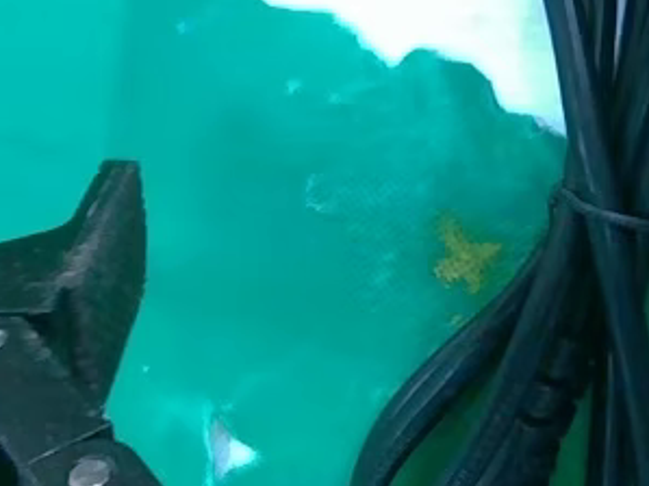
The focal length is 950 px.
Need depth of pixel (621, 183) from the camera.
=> approximately 14.9 centimeters
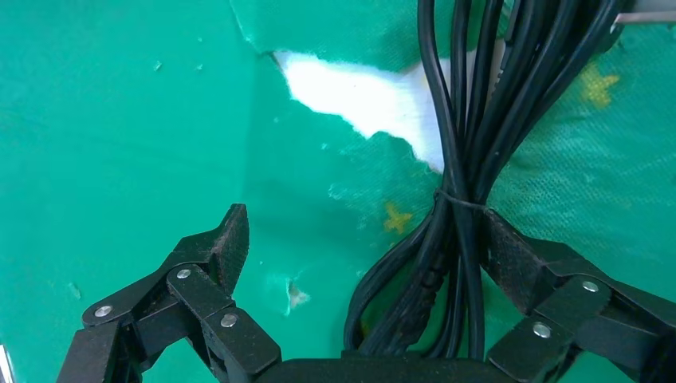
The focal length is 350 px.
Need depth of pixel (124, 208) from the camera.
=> approximately 23.4 centimeters
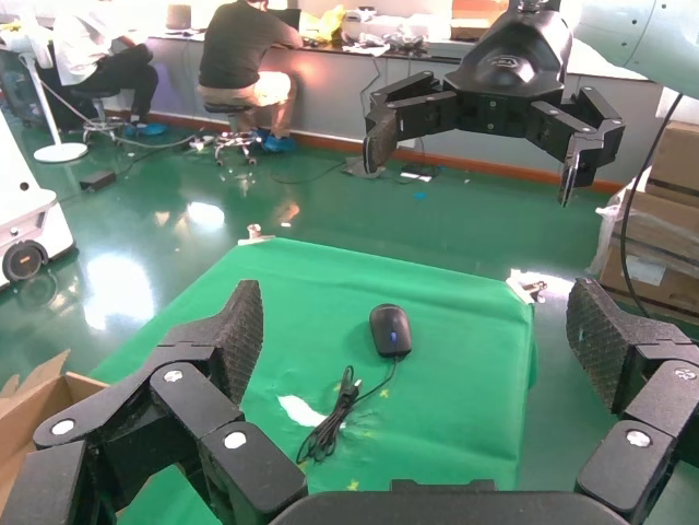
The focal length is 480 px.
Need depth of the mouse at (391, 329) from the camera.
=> approximately 72.2 centimeters
